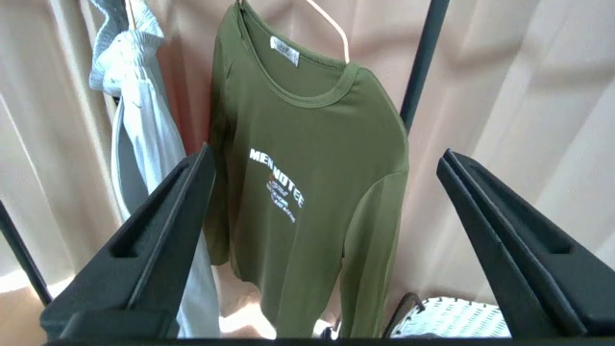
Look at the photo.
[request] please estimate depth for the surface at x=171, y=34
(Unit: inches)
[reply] Around 21.9 in
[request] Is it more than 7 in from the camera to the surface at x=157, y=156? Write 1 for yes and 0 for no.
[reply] 1
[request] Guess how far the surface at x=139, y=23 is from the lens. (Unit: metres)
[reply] Around 0.301 m
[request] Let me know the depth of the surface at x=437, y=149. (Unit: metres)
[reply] Around 0.738 m
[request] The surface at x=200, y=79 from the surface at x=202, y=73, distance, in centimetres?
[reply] Around 1.3 cm
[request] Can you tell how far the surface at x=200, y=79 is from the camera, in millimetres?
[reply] Around 611 mm
